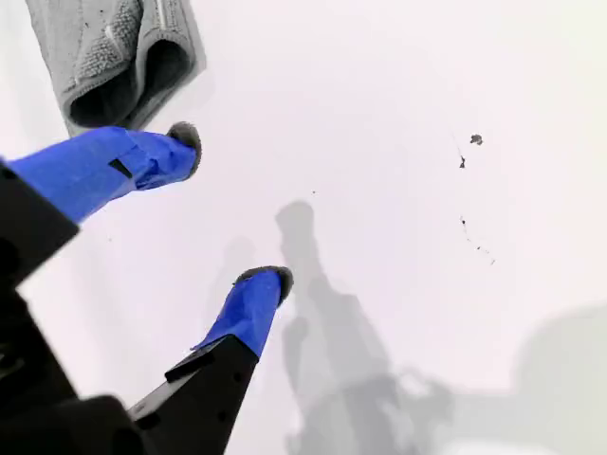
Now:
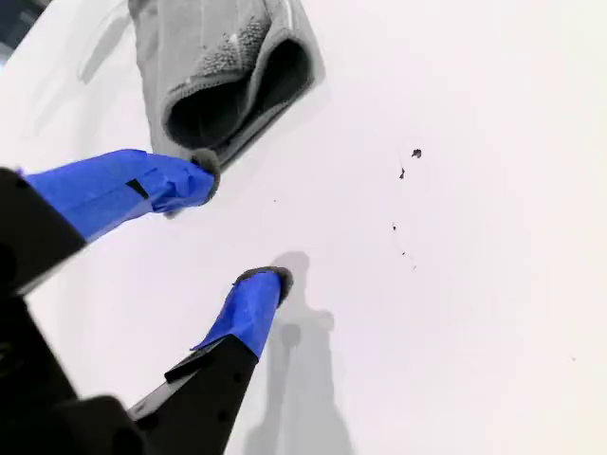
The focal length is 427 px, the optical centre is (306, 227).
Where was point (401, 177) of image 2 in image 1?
[462, 166]
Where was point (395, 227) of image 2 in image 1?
[464, 222]
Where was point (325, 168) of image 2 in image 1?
[372, 155]
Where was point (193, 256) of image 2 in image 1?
[239, 251]
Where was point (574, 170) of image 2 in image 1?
out of view
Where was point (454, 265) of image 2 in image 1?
[535, 260]
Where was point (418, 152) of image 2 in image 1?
[478, 138]
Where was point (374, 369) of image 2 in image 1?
[462, 357]
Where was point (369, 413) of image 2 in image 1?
[464, 395]
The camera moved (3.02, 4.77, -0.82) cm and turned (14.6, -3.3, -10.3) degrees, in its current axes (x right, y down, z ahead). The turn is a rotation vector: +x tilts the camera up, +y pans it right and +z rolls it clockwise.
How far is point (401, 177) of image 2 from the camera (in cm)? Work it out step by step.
In image 1: (462, 166)
Lens distortion: small
Corrected for the turn = (462, 166) rotated by (-14.6, 3.3, 10.3) degrees = (490, 307)
Parallax in y = 307 - 177 = 130 px
Pixels from centre = 307 - 227 = 80 px
Depth = (focal length · move down - pixels from centre · move ahead) / parallax = (427 · 4.77 - 80 · (-0.82)) / 130 = (2036.79 - (-65.6)) / 130 = 2102.39 / 130 = 16.2 cm
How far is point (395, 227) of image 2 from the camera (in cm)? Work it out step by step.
In image 1: (464, 222)
Lens distortion: small
Corrected for the turn = (464, 222) rotated by (-14.6, 3.3, 10.3) degrees = (488, 367)
Parallax in y = 367 - 227 = 140 px
Pixels from centre = 367 - 227 = 140 px
Depth = (focal length · move down - pixels from centre · move ahead) / parallax = (427 · 4.77 - 140 · (-0.82)) / 140 = (2036.79 - (-114.8)) / 140 = 2151.59 / 140 = 15.4 cm
